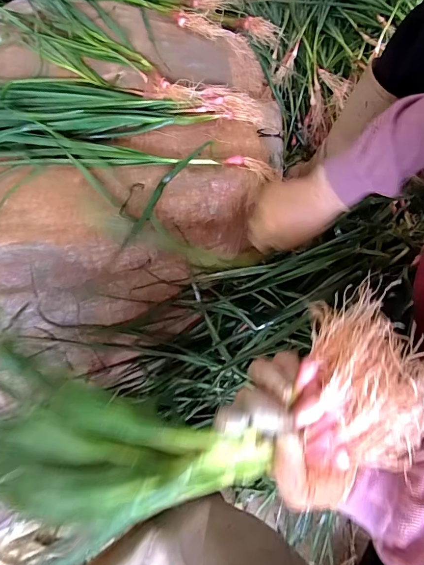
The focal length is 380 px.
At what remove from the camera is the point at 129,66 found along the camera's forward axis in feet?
2.001

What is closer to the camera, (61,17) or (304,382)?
(304,382)

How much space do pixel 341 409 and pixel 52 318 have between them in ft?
1.407

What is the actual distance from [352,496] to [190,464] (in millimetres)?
130

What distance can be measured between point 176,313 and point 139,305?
5.6 cm

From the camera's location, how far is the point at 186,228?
1.868 feet

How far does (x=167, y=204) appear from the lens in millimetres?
548

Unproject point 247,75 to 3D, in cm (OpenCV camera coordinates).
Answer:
(6.6, -40.9, 66.1)

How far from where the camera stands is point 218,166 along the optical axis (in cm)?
55.0

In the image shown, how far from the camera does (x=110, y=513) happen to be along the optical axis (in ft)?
1.130

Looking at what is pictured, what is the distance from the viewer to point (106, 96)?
59.8 centimetres

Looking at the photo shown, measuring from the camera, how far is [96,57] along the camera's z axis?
61.5 centimetres

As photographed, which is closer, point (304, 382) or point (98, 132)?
point (304, 382)

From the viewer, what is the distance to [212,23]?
627 mm

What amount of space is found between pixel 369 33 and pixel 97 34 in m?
0.522

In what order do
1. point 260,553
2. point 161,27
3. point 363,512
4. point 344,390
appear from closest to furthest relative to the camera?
1. point 344,390
2. point 363,512
3. point 260,553
4. point 161,27

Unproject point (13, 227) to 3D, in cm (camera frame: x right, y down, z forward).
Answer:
(-26.5, -9.0, 56.6)

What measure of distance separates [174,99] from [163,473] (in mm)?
498

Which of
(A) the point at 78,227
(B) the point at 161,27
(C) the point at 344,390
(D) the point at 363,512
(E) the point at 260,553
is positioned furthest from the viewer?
(B) the point at 161,27

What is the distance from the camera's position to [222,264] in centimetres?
60.5

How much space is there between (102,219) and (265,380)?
13.67 inches

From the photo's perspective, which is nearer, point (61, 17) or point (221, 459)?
point (221, 459)

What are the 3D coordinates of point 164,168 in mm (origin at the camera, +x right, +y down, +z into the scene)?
(-69, -174, 548)
